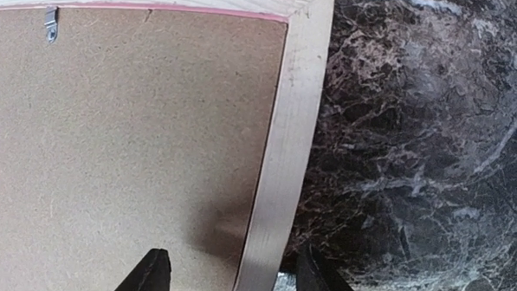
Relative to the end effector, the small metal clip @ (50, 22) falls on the left.
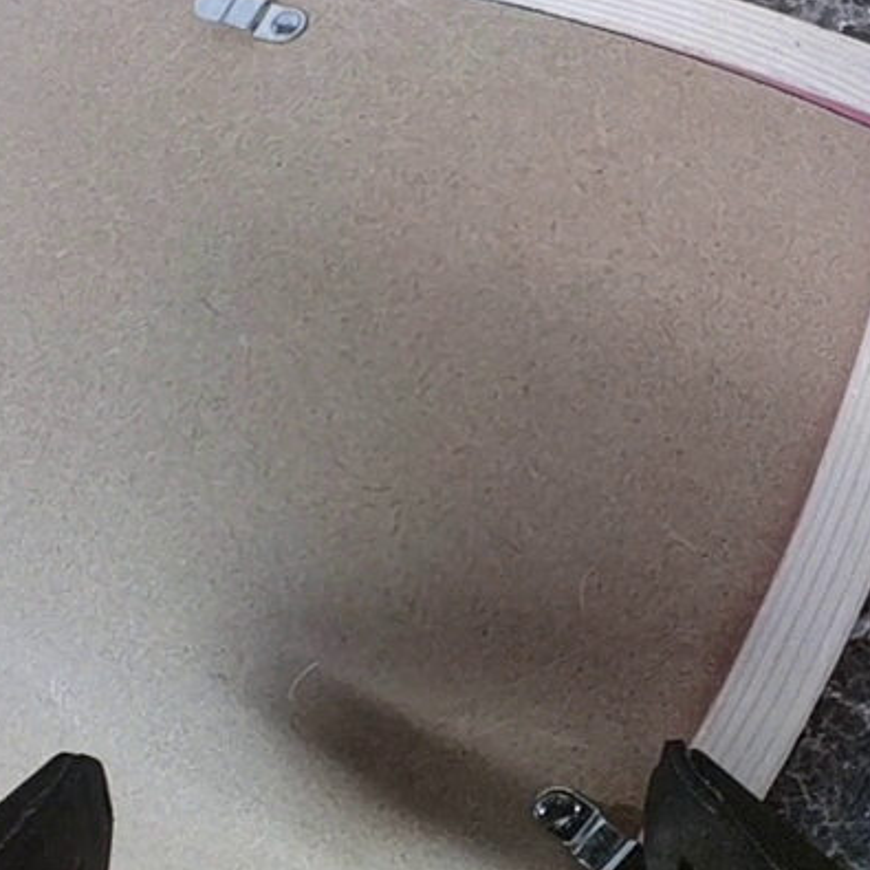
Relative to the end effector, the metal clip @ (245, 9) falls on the left.
